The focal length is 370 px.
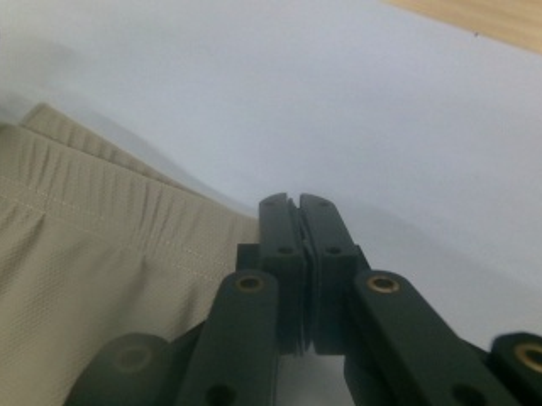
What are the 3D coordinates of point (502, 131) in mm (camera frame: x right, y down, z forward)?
(88, -27, 142)

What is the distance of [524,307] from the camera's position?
108 millimetres

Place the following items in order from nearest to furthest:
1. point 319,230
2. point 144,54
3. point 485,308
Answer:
point 319,230
point 485,308
point 144,54

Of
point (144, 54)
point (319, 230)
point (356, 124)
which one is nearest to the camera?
point (319, 230)

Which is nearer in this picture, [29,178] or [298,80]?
[29,178]

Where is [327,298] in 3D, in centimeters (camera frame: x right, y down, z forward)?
(1.2, 2.0, 7.8)

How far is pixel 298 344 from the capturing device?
0.084m

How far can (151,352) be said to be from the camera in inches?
2.18

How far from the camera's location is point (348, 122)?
0.486 feet

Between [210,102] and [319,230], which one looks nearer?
[319,230]

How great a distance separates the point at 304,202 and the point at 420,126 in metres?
0.073

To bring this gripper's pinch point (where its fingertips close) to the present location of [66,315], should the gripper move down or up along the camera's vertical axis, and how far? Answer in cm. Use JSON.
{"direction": "down", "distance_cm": 2.2}

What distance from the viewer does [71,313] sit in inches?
3.78

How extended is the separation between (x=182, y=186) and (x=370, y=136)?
0.245 ft

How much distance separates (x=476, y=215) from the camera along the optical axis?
0.124m

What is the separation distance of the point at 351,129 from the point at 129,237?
9.2cm

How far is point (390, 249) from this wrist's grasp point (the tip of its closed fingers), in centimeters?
3.4

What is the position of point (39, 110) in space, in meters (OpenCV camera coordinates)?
(-0.100, -0.040, 0.154)

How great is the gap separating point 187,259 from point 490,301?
8.9 centimetres

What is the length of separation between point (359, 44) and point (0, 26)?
199 mm

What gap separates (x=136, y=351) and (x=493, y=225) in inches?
4.55

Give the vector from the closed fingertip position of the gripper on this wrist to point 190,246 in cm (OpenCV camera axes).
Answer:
(-2.9, 0.4, -0.5)

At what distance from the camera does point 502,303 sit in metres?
0.109

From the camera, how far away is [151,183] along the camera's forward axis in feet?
0.403

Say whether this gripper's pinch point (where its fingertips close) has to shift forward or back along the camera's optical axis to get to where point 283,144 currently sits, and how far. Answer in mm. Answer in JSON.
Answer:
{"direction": "forward", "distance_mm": 32}

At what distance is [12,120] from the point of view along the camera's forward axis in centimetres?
16.4
